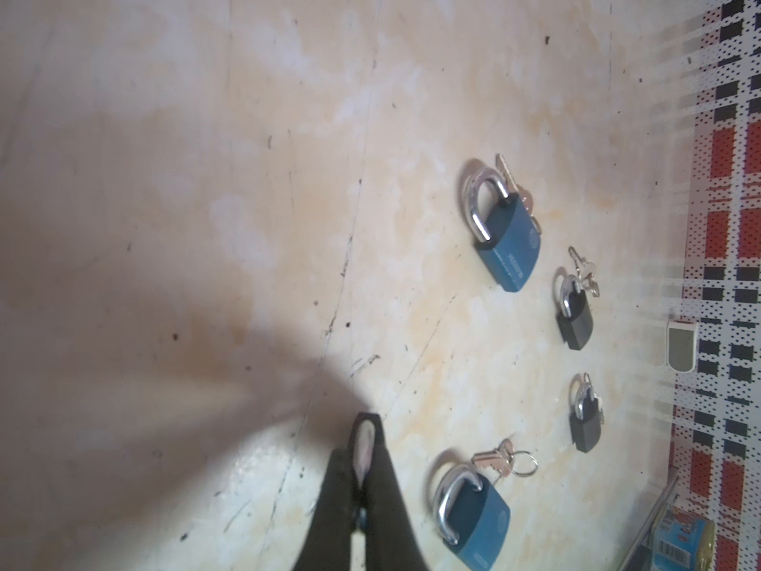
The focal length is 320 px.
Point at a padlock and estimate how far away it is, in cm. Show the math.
Location: (471, 509)
Edge pixels: (445, 544), (496, 491)
Span in the image = √((496 − 445)² + (544 − 491)²) = 74 px
Actual span ≈ 3.6 cm
Depth = focal length × actual span / span in the image = 320 × 3.6 / 74 = 15.6 cm
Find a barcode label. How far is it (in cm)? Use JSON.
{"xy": [669, 551], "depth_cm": 42.4}
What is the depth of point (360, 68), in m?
0.12
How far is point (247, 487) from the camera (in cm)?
10.5
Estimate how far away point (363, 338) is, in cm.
12.9
